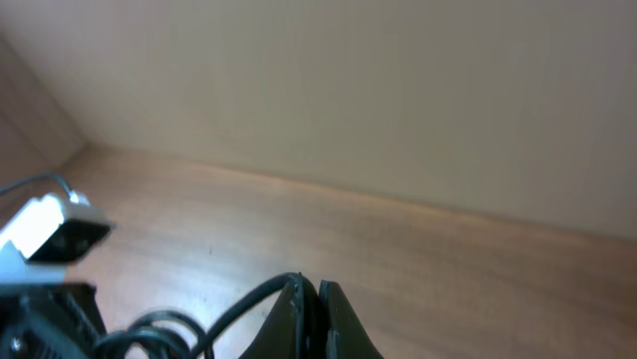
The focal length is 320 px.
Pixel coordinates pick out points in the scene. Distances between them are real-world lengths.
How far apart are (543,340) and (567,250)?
14.5 cm

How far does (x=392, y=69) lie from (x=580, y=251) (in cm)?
37.1

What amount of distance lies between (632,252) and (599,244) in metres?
0.035

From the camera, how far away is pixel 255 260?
1.772 ft

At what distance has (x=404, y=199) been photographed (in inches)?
22.58

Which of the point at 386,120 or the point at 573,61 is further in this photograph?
the point at 386,120

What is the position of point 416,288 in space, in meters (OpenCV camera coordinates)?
(0.144, 0.156, 0.458)

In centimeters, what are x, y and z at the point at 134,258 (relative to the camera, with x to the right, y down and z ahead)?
(-33.1, 14.6, 58.8)

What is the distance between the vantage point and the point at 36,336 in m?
0.199

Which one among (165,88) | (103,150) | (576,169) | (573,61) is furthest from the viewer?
(103,150)

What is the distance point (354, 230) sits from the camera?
0.547 m

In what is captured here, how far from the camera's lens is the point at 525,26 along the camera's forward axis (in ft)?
1.075

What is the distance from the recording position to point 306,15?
0.412 metres

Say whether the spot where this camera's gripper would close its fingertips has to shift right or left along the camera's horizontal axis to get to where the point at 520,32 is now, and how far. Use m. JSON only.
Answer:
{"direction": "right", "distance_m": 0.214}

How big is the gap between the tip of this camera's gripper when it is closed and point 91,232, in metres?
0.218

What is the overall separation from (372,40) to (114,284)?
0.570 meters

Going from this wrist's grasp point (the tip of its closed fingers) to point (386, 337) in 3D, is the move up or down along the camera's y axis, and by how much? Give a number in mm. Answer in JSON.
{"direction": "down", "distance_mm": 172}

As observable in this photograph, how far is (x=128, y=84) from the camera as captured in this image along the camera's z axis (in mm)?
659

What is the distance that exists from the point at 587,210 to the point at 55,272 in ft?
2.012

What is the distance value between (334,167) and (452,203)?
0.689ft

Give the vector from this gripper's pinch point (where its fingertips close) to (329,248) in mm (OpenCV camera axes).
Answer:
(24, 80, 436)

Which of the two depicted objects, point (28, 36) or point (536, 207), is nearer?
point (536, 207)

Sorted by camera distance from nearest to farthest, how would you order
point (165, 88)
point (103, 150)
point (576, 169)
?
point (576, 169), point (165, 88), point (103, 150)

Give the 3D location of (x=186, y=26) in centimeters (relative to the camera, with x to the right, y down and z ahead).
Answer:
(-20.0, -23.7, 49.9)

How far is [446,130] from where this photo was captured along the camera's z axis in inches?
17.62

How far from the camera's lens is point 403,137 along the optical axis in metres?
0.484

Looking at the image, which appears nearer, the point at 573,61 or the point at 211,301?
the point at 573,61
